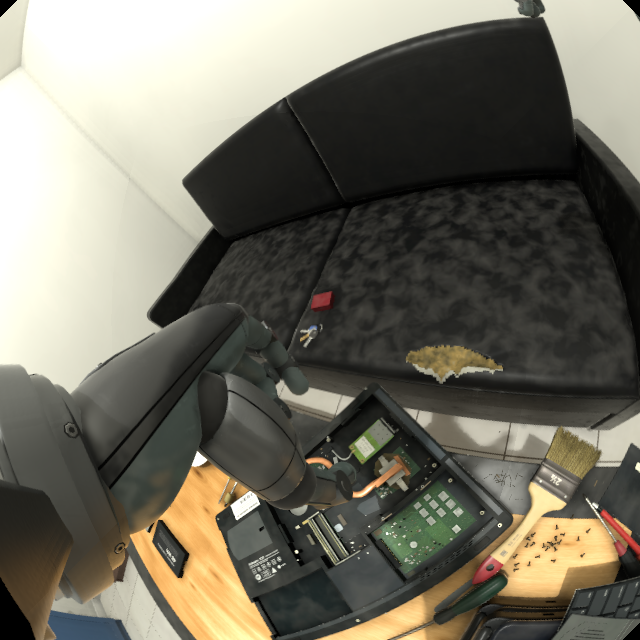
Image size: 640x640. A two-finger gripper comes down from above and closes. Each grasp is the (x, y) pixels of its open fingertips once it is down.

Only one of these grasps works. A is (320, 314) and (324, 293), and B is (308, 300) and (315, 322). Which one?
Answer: A

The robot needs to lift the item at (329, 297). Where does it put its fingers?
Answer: [[321, 317], [326, 290]]

